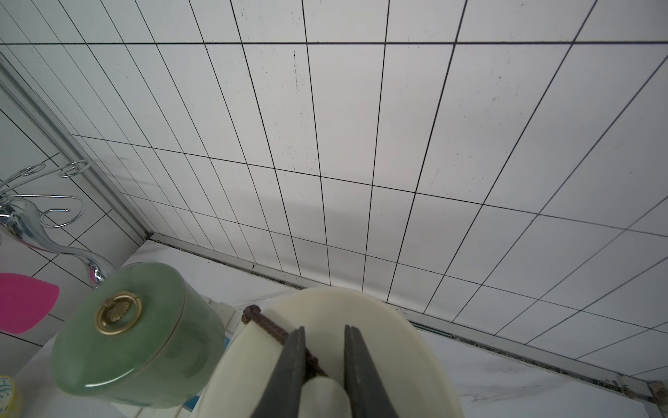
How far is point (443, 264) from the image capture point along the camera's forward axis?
386 mm

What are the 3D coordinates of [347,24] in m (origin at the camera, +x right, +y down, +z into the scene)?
(0.021, -0.156, 0.212)

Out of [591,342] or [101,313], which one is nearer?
[101,313]

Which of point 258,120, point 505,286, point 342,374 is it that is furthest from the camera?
point 505,286

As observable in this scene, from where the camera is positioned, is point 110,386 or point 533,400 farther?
point 533,400

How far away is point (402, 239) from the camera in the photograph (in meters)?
0.379

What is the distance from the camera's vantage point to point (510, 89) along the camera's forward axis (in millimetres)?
203

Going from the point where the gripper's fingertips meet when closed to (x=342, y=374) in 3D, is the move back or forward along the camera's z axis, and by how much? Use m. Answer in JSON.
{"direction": "back", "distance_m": 0.025}

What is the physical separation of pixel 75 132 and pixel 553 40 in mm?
778

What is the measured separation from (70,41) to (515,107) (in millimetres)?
572

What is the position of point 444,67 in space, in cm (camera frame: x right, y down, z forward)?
(10.7, -11.8, 20.8)

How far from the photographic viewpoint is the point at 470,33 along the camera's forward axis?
18.7 centimetres

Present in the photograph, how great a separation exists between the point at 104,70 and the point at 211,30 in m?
0.227

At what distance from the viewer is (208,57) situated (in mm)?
280

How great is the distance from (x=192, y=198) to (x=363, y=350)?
1.773ft

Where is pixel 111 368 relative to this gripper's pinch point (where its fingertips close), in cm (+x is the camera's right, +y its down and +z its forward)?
(-12.4, 3.5, 4.0)

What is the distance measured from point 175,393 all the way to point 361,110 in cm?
29.0

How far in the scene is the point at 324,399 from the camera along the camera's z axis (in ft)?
0.200

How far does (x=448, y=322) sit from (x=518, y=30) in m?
0.480

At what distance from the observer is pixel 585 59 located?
17.6 cm

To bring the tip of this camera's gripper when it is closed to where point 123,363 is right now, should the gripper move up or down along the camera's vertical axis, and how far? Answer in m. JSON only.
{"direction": "down", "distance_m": 0.033}

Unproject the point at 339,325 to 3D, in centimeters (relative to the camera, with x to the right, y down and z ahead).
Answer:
(0.6, 4.7, 10.2)

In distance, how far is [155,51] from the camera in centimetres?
29.9

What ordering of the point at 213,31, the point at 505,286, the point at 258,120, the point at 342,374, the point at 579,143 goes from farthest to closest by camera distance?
the point at 505,286, the point at 258,120, the point at 213,31, the point at 579,143, the point at 342,374

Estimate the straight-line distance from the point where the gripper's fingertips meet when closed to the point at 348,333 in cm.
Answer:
1.7

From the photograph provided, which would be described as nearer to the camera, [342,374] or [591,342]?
[342,374]

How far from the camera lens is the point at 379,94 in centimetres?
24.3
